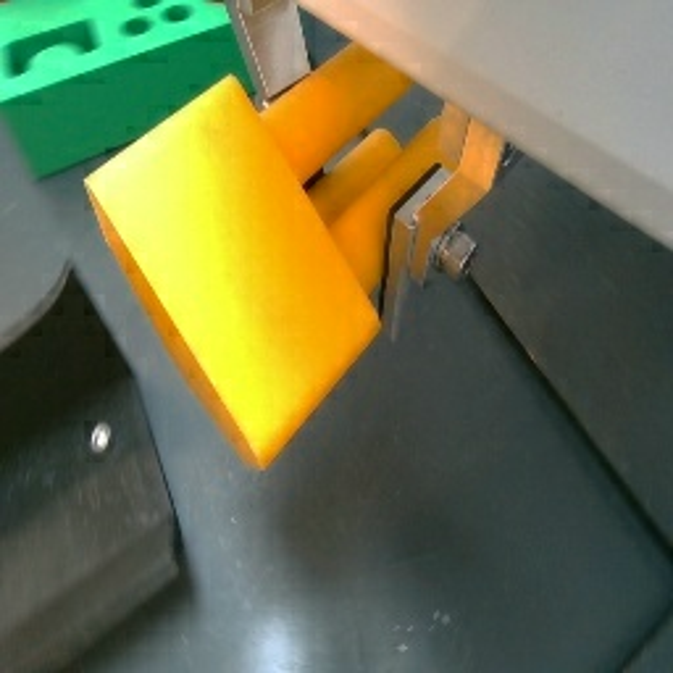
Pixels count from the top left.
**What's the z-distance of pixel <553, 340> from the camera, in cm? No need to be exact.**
23

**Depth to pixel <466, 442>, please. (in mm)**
226

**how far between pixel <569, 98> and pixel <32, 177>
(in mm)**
370

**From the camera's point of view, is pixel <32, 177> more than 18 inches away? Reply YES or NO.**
NO.

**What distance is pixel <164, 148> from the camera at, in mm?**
100

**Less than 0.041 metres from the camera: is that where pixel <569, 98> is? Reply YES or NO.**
NO.

